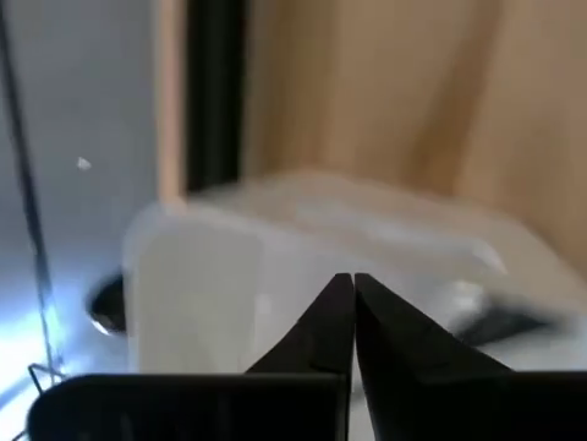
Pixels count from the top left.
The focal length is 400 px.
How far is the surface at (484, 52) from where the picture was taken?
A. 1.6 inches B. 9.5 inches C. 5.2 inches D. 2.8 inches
C. 5.2 inches

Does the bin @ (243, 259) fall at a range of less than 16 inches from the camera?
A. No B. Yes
B. Yes

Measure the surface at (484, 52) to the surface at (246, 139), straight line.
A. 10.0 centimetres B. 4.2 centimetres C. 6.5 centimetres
A. 10.0 centimetres

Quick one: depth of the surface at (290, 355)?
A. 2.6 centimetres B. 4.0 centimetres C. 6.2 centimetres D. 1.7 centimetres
C. 6.2 centimetres

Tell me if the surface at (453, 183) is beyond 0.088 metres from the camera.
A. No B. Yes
B. Yes

